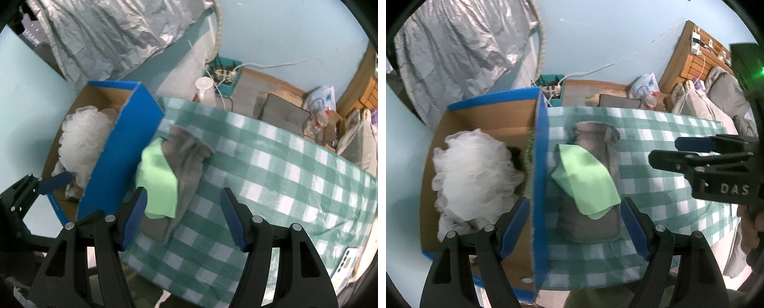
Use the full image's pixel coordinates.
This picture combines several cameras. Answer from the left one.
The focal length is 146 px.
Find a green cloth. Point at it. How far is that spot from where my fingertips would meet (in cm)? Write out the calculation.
Where the fingertips would meet: pixel (184, 193), depth ≈ 12.9 cm
Green cloth: pixel (157, 183), depth ≈ 22.4 cm
Ahead = object depth − fingertip depth = 22.4 − 12.9 = 9.5 cm
Right of the fingertips ≈ -4.1 cm
Down from the fingertips ≈ 1.0 cm
Total distance = √(ahead² + right² + down²) = √(9.5² + (-4.1)² + 1.0²) = 10.4 cm
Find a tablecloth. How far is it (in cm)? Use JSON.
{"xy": [271, 165], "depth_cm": 22.2}
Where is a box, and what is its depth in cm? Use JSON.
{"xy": [128, 147], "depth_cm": 24.4}
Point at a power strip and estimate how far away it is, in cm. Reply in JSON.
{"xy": [230, 74], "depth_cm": 102.9}
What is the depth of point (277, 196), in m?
0.204
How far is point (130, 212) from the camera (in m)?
0.081
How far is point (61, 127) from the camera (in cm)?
27.8
